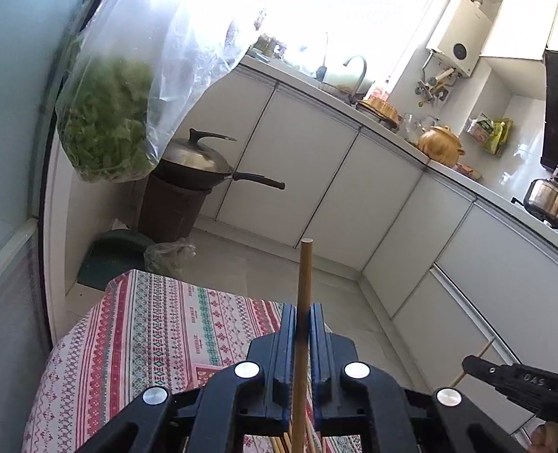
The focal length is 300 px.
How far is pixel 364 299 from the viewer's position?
4.756ft

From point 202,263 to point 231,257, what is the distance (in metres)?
0.166

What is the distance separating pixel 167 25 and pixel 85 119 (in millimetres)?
91

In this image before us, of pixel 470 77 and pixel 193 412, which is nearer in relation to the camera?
pixel 193 412

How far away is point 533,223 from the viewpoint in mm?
675

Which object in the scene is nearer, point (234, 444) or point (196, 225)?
point (234, 444)

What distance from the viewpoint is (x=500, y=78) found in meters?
1.322

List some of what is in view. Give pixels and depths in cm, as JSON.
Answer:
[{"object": "lidded wok", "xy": [199, 162], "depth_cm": 90.2}, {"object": "patterned tablecloth", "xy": [151, 334], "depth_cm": 43.6}, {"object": "wooden chopstick", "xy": [304, 281], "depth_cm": 12.1}]

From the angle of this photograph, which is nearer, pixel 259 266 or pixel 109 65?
pixel 109 65

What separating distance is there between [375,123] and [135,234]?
3.446 ft

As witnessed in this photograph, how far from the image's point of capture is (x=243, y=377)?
0.253ft

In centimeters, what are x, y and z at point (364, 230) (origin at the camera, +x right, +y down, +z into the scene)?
(42.5, 1.6, 142.8)

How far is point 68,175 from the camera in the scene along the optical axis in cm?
31.3

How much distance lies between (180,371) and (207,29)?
44.4cm

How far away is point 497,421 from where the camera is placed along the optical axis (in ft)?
1.812

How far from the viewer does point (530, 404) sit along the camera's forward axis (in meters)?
0.182

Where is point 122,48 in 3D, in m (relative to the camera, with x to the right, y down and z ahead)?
(-0.117, -0.131, 0.166)

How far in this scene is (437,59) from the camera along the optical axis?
1.510m
